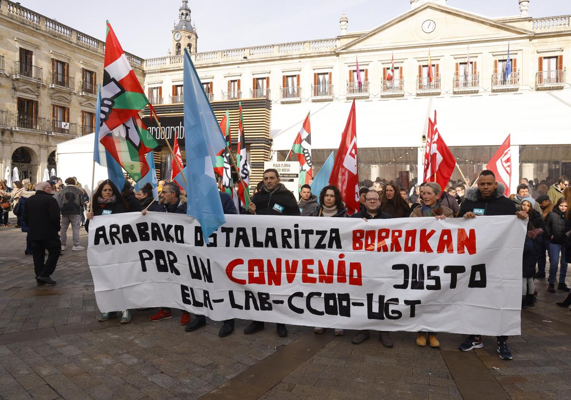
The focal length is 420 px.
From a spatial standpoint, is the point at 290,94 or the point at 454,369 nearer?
the point at 454,369

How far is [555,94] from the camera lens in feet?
53.4

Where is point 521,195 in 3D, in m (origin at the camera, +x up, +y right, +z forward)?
(0.07, 4.08, 7.33)

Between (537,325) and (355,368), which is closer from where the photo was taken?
(355,368)

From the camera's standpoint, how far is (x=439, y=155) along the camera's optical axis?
8125 millimetres

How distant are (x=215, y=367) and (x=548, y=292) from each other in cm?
551

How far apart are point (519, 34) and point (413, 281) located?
102ft

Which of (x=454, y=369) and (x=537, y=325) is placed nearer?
(x=454, y=369)

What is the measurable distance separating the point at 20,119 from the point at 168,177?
14407 millimetres

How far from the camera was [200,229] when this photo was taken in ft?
15.1

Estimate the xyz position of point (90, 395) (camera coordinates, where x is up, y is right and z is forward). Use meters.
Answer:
(-1.43, -1.42, 3.09)

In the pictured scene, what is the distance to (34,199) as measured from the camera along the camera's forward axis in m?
6.66

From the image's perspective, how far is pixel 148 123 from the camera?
2014 cm

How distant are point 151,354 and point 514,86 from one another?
31.9 metres

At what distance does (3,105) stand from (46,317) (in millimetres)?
28190

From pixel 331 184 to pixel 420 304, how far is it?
2.40 metres

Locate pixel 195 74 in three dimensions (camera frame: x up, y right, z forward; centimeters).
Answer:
(127, -91, 429)

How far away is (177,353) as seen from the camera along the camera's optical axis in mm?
3895

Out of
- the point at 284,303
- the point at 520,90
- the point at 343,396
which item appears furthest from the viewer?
the point at 520,90

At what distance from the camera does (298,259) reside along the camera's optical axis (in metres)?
4.39

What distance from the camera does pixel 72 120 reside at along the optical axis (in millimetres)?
32094

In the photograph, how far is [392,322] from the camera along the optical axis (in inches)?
163

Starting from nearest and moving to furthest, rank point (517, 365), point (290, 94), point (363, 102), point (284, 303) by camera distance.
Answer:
point (517, 365) → point (284, 303) → point (363, 102) → point (290, 94)
